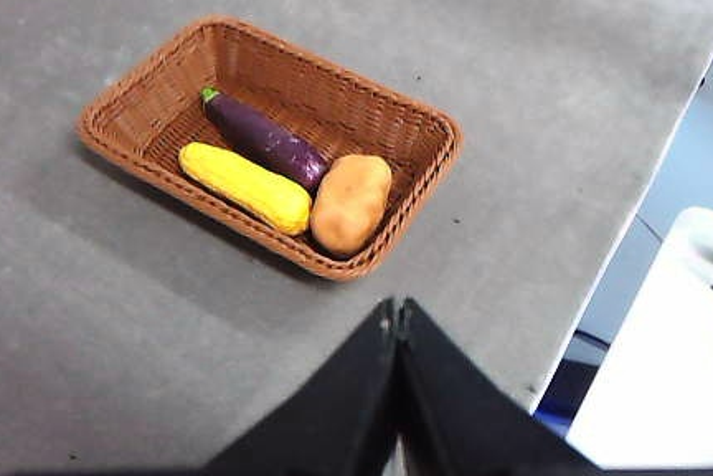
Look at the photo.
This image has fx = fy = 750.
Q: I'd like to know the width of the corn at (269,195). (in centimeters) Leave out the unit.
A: 3.5
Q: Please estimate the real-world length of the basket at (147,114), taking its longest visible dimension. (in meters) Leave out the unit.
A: 0.277
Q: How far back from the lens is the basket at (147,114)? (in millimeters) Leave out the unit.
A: 668
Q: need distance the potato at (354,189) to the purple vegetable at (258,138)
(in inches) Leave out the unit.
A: 4.4
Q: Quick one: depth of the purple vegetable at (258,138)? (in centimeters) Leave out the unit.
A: 65.3
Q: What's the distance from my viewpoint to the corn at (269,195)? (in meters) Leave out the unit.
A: 0.588
